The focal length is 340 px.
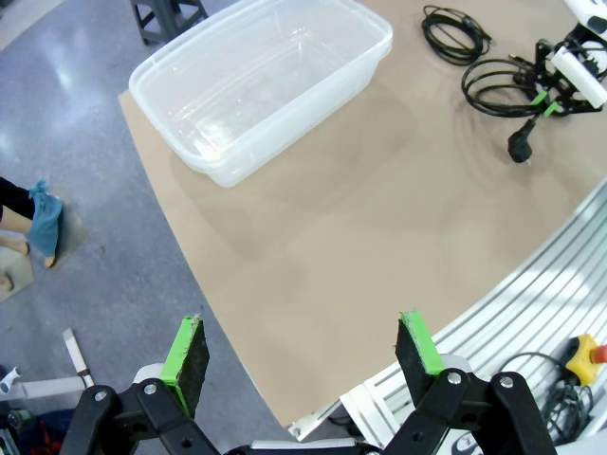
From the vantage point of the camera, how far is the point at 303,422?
49.0 cm

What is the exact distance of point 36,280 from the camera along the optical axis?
1361 mm

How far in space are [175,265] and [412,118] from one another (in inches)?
45.84

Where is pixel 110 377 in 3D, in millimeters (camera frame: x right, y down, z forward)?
(-828, 621, 1237)

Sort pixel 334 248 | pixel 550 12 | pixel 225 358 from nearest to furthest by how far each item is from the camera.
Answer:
pixel 334 248 → pixel 550 12 → pixel 225 358

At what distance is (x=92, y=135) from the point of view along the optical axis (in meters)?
1.57

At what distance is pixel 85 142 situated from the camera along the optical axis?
156.0 cm

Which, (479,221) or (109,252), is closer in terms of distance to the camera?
(479,221)

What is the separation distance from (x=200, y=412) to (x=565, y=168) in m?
1.40

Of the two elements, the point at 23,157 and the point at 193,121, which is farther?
the point at 23,157

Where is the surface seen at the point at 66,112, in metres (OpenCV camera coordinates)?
(-1.411, -0.731, 1.631)

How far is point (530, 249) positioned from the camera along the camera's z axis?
43.5 centimetres

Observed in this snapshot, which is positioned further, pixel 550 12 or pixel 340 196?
pixel 550 12

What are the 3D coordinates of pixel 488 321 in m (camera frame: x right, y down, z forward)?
(0.340, 0.160, 0.549)

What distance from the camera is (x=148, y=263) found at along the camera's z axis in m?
1.38

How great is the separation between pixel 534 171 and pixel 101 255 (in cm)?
160.4

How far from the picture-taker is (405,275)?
0.43 metres

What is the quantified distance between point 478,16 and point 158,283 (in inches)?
56.33

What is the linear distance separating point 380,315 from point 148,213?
130.3cm

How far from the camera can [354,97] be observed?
50.4 cm

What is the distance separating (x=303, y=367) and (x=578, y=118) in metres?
0.68

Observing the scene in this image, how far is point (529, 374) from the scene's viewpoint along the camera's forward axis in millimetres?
516

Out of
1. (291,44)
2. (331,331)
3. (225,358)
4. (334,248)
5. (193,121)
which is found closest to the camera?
(331,331)
